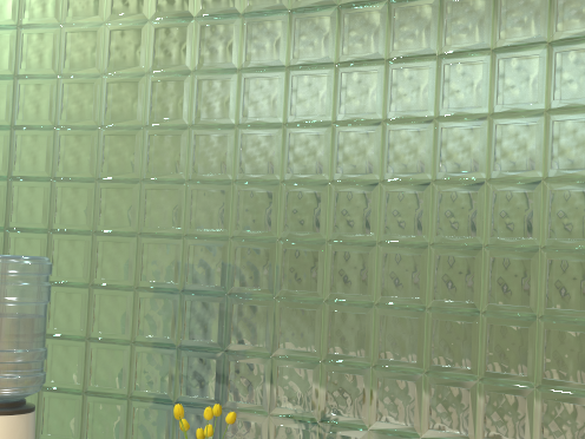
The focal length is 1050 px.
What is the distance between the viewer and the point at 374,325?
3.38 meters

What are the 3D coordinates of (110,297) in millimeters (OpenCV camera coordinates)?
(-679, 292, 3927)

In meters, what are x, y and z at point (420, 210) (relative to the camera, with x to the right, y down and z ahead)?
(0.41, -0.03, 3.30)

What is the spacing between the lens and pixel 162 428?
3.80 meters

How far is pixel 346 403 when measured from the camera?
3429 mm

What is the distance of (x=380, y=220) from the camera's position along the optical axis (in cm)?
339

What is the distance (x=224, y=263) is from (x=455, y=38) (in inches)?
44.8

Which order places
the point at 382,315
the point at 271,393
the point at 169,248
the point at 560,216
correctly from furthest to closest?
the point at 169,248 > the point at 271,393 > the point at 382,315 > the point at 560,216

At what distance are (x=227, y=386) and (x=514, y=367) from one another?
109 centimetres

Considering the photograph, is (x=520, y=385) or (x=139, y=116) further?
(x=139, y=116)

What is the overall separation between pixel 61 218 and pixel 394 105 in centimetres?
142

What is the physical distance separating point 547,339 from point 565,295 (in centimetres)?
14

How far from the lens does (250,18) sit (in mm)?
3718

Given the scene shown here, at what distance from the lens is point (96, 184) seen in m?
3.97

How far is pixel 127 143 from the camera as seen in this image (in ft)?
12.9

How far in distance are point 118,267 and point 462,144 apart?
143 cm

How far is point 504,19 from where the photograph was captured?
3145mm

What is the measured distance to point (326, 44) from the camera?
140 inches

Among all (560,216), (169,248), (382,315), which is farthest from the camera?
(169,248)

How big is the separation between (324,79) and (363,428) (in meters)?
1.17

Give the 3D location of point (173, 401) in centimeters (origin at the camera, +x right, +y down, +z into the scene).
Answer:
(-42, 65, 378)

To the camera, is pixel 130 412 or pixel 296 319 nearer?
pixel 296 319

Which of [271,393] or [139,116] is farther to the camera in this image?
[139,116]
